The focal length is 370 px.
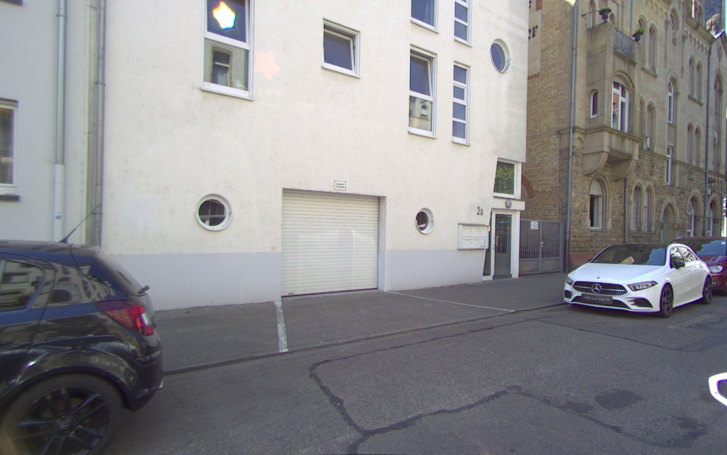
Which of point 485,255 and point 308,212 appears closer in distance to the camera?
point 308,212

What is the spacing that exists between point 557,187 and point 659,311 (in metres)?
8.25

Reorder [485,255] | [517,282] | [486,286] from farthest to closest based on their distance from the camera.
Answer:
[485,255], [517,282], [486,286]

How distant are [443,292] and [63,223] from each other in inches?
302

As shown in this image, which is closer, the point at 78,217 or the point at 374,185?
the point at 78,217

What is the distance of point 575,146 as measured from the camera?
14.5m

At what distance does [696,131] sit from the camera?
2225 centimetres

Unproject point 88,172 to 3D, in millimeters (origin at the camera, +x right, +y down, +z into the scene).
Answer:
(-4477, -893, 6008)

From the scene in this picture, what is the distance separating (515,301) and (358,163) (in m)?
4.71

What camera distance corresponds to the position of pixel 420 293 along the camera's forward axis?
9193 mm

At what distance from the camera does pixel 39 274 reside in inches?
96.8

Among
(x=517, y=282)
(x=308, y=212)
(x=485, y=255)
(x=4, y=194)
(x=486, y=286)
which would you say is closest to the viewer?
(x=4, y=194)

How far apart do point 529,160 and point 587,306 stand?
9255 millimetres

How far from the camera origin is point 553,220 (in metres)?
14.6

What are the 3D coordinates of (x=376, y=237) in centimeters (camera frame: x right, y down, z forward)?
(28, 18, 959)

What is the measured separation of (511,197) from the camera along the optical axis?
39.9ft

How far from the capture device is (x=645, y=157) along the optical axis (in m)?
18.2

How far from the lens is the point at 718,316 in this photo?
704 cm

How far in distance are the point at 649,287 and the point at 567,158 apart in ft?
27.3

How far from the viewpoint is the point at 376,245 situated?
31.5ft

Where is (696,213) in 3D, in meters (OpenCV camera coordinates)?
(19.84, -0.98, 22.40)

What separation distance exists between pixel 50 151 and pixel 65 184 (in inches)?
20.0

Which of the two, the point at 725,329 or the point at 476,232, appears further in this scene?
the point at 476,232
